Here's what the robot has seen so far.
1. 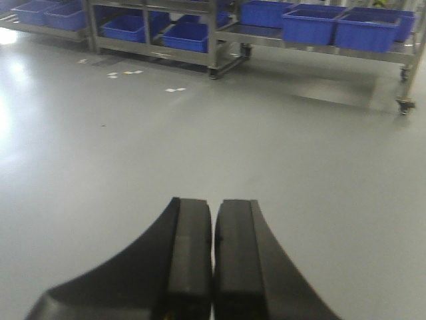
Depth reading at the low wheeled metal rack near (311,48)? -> 2.22 m
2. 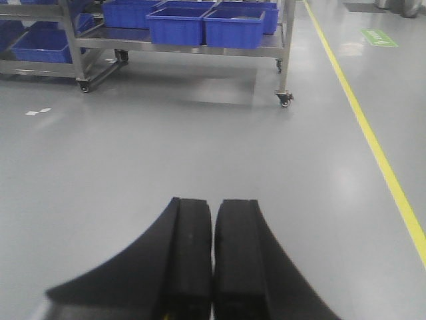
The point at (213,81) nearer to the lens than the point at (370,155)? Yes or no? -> no
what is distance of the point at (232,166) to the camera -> 1.69 m
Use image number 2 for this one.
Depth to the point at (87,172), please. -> 1.65 m
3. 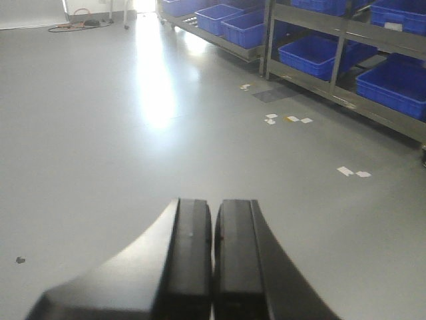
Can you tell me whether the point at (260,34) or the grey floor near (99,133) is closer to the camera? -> the grey floor near (99,133)
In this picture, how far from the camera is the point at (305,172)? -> 1.62 m
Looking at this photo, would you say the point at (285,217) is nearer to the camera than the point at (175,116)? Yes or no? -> yes
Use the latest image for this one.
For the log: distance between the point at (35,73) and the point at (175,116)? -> 1.50 m
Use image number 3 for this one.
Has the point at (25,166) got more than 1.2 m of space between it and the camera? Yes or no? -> yes
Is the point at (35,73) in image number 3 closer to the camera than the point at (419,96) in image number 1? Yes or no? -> no
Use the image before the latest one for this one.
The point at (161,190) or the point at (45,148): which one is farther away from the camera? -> the point at (45,148)
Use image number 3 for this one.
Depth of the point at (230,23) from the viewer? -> 2.86 m
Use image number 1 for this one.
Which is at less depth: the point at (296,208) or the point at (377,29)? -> the point at (296,208)
